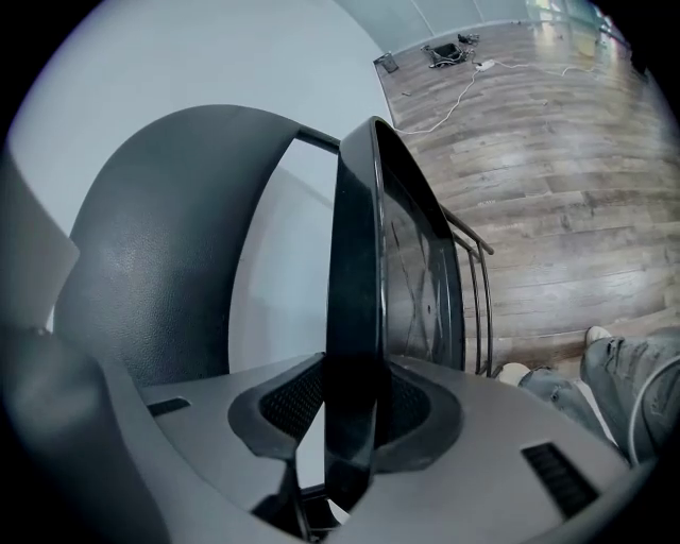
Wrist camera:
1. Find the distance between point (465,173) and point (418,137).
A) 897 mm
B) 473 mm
B)
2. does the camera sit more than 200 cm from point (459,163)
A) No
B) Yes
A)
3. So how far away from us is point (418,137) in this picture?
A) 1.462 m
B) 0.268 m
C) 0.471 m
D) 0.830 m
D)
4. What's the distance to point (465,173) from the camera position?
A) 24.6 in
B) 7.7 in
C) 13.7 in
A)
